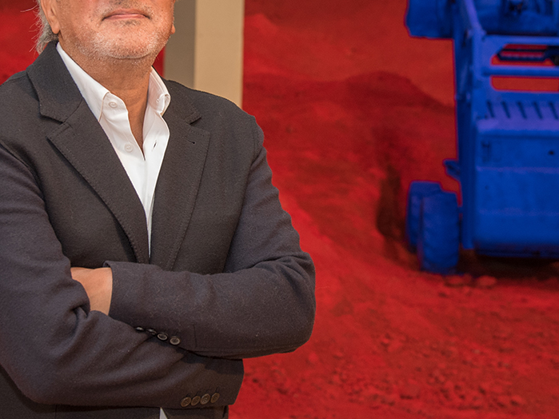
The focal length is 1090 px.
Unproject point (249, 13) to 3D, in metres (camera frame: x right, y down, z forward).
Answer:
(-0.48, -3.19, 17.54)

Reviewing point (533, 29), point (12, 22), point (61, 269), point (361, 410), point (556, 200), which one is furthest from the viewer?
point (12, 22)

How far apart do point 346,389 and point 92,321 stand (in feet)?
15.0

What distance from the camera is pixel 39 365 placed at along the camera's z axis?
5.49 feet

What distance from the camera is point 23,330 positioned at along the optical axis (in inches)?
66.0

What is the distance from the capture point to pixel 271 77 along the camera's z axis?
12071 millimetres

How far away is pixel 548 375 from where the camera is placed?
658 centimetres

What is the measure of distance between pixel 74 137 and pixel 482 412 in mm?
4542

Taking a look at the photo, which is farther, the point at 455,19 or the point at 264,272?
the point at 455,19

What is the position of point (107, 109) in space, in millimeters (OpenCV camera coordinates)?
(-304, -176, 1911)

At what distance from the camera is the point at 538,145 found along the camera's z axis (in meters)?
7.90

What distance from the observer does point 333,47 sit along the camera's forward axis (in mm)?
17099

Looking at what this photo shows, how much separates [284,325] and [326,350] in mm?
4680

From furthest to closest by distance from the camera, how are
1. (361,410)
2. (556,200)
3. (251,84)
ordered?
(251,84), (556,200), (361,410)

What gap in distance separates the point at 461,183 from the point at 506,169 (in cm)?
57

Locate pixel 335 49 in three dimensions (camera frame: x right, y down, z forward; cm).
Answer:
(88, -253, 1709)

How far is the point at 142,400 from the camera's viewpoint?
1.76 meters

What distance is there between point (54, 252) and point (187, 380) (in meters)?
0.31

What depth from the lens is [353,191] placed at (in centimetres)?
955

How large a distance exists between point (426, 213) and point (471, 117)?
0.92 m

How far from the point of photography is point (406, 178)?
1046cm

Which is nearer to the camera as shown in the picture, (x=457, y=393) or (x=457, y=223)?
(x=457, y=393)

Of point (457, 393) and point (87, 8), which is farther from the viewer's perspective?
point (457, 393)
